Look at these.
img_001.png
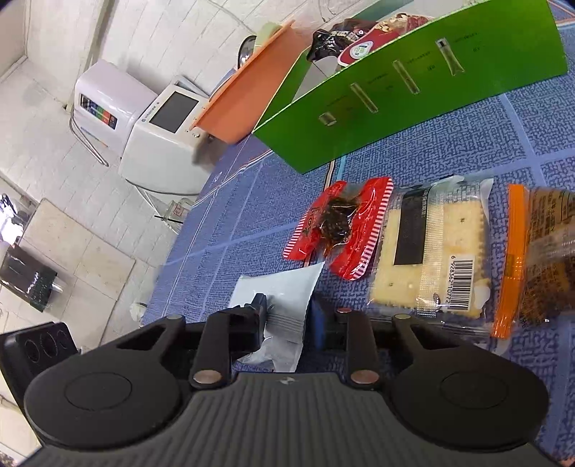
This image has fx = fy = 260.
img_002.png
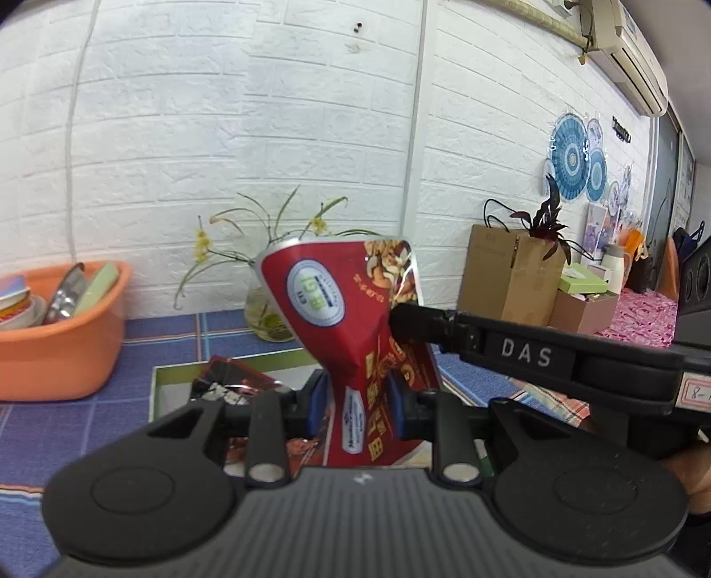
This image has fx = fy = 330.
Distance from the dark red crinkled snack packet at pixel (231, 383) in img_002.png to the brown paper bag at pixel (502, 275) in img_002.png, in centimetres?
64.5 centimeters

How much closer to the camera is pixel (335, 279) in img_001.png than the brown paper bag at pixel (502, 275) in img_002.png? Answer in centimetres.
56.2 centimeters

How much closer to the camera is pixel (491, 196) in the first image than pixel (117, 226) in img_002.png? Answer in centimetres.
33.0 centimeters

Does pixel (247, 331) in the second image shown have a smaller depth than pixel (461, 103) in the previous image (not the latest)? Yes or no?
No

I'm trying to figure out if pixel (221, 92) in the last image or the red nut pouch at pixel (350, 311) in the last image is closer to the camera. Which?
The red nut pouch at pixel (350, 311) in the last image

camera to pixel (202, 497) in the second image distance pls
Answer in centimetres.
4.7 centimeters

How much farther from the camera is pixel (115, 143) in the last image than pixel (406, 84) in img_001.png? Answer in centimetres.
23.4 centimeters

